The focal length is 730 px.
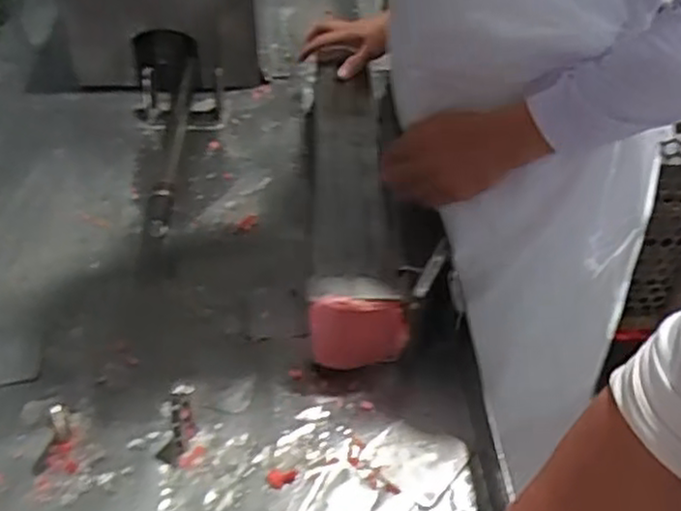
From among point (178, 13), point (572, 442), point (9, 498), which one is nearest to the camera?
point (572, 442)

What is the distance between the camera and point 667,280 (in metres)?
1.508

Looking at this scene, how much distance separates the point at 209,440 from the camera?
731 mm

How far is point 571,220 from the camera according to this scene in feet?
2.718

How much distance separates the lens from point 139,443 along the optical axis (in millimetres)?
716

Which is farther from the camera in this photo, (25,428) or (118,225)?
(118,225)

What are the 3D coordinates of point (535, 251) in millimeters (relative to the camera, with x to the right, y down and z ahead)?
(231, -5, 856)

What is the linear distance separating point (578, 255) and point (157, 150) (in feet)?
2.042

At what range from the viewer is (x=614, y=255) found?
0.846m

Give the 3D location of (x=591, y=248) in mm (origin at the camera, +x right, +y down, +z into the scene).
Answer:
(294, -8, 842)

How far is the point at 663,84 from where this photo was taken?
0.636 meters

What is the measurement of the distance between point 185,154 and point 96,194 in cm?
14.8

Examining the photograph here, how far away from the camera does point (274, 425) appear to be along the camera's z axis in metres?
0.742

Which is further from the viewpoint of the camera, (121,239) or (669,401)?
(121,239)

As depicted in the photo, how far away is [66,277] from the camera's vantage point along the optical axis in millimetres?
877

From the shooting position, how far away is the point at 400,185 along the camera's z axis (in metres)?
0.768

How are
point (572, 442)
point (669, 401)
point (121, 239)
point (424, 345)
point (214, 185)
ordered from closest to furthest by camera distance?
point (669, 401) → point (572, 442) → point (424, 345) → point (121, 239) → point (214, 185)

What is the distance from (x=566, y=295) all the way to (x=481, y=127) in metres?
0.275

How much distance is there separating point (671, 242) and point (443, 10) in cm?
91.7

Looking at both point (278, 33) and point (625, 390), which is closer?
point (625, 390)

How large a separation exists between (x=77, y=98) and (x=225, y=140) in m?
0.265

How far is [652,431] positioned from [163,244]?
0.673m

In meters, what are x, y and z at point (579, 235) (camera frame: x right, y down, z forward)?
(0.278, -0.023, 0.837)
